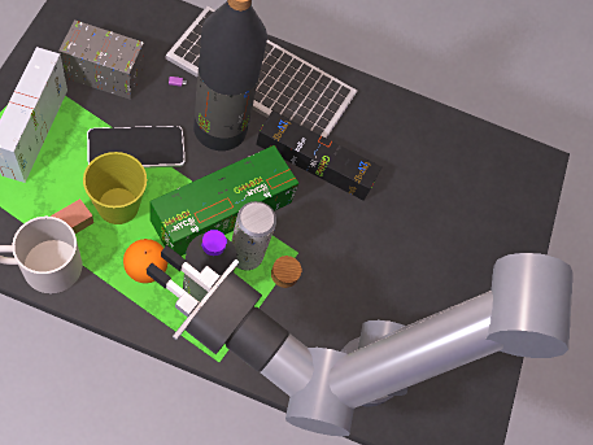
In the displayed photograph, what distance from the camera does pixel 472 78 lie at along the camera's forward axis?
2301 millimetres

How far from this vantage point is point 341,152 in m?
1.125

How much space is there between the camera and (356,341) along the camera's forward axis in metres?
1.008

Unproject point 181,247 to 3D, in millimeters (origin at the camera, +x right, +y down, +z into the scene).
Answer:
(-167, 36, 1014)

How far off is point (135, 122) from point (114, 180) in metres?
0.125

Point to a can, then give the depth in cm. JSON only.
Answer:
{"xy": [253, 234], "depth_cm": 93.9}

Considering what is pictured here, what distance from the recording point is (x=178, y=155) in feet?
3.635

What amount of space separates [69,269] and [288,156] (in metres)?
0.390

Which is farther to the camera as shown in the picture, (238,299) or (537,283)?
(238,299)

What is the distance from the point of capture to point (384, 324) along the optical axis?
3.043ft

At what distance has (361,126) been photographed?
1.204 meters

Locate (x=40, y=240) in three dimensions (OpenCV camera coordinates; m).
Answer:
(-0.370, 0.026, 1.006)

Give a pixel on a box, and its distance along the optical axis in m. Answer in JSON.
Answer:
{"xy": [103, 59], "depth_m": 1.085}

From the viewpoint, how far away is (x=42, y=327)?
1.731 meters

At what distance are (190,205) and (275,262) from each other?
0.152 metres

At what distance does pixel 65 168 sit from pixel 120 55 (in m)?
0.195

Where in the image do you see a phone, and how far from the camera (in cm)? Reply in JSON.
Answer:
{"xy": [140, 144], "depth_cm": 110.4}

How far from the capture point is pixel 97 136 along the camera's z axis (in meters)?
1.096
